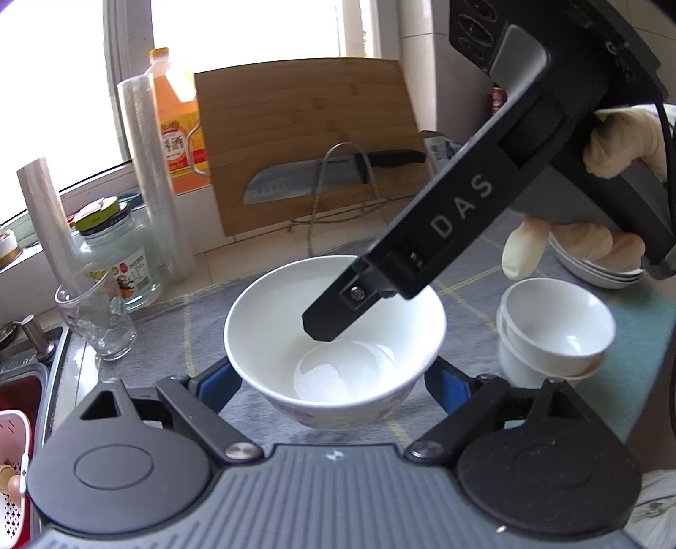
**Question:** What distance separates point x=368, y=385 from the white bowl seen at x=345, y=373?
**Answer:** Roughly 0.016 metres.

**Question:** What distance separates point x=256, y=115 from point x=397, y=83?
**Answer:** Roughly 0.262 metres.

**Question:** What distance separates point x=328, y=71 from point x=214, y=271?
**Answer:** Roughly 0.364 metres.

**Question:** What distance separates point x=448, y=240 from point x=565, y=197?
**Answer:** Roughly 0.059 metres.

**Question:** Give me the depth of the white bowl seen at x=345, y=373.
**Answer:** Roughly 0.172 metres.

**Question:** From this vantage point, how far off is point x=368, y=385?
**Answer:** Roughly 0.163 metres.

**Question:** Which object, point x=397, y=83 or point x=256, y=115, has more distance to the camera?
**Answer:** Point x=397, y=83.

**Question:** Give me the depth of point x=328, y=71.
**Answer:** Roughly 0.422 metres.

